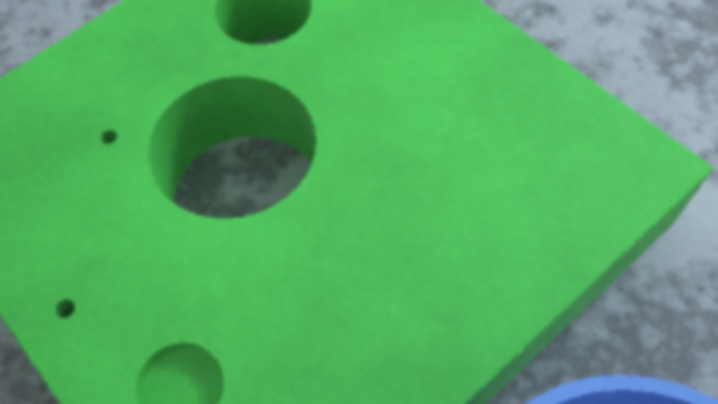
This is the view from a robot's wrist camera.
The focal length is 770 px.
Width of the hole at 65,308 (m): 0.006
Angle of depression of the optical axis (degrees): 61
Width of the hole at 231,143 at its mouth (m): 0.055
